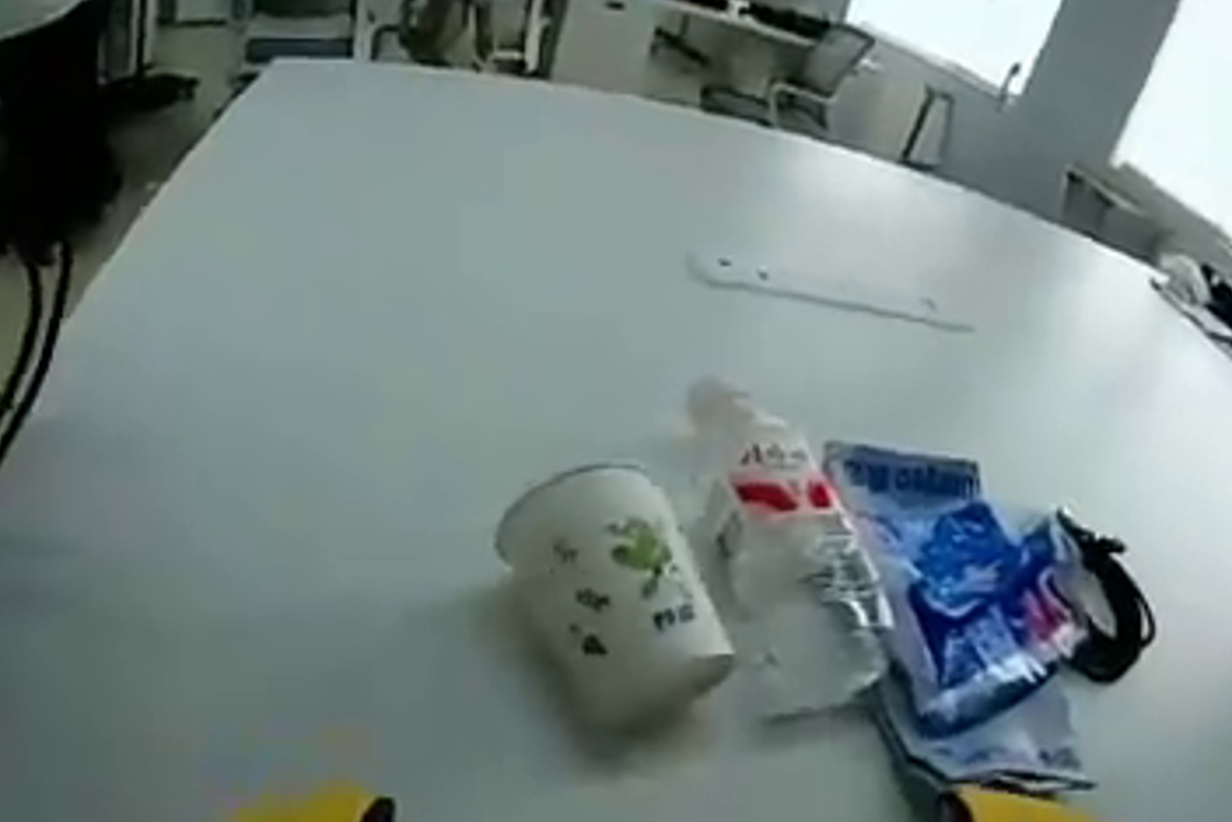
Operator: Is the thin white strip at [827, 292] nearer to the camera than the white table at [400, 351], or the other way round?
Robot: The white table
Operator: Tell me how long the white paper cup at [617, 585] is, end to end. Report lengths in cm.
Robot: 9.7 cm
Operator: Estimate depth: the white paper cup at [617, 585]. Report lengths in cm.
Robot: 25.3 cm
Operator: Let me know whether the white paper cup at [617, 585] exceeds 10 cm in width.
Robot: No
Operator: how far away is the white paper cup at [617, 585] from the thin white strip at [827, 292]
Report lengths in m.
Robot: 0.451 m
